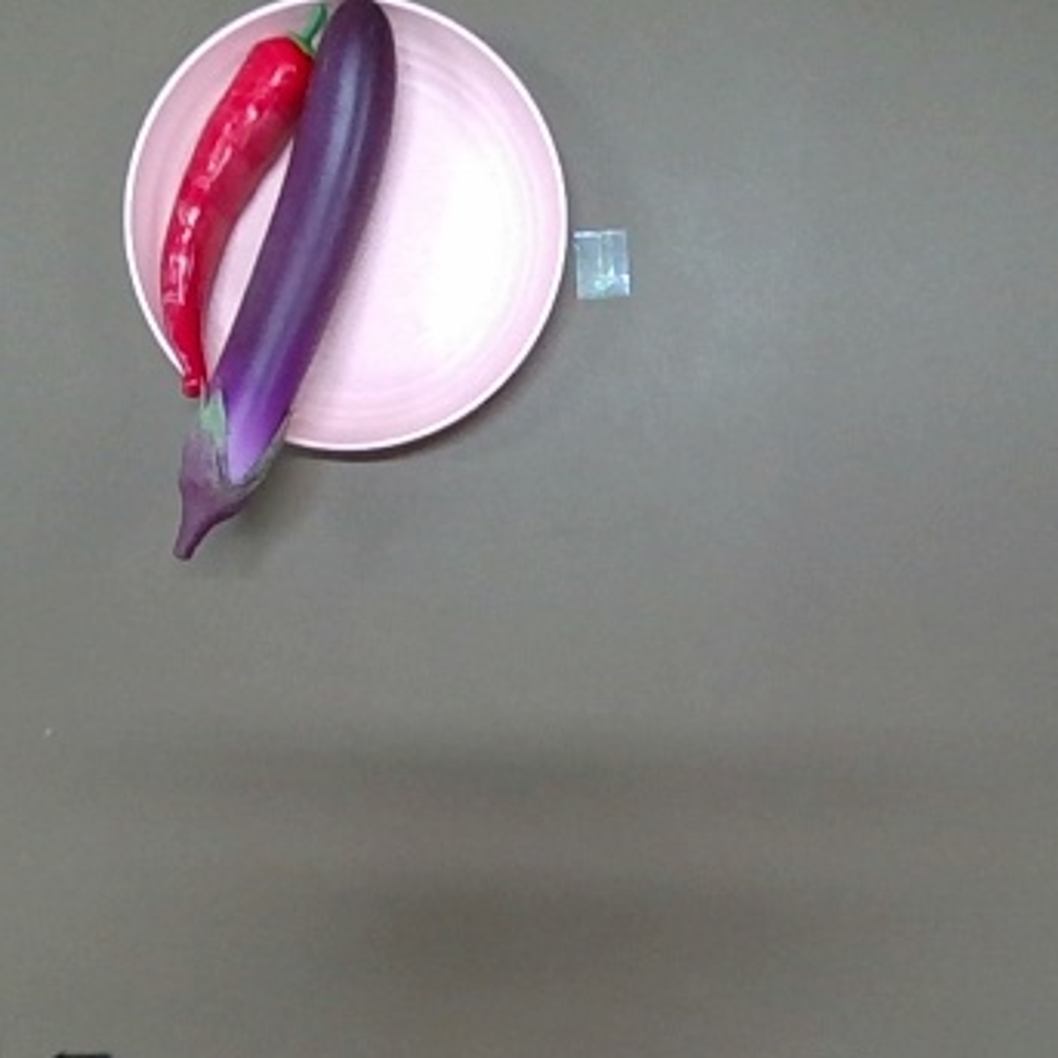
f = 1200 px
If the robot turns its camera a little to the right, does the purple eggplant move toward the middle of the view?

No.

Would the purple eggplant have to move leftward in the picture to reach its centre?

No.

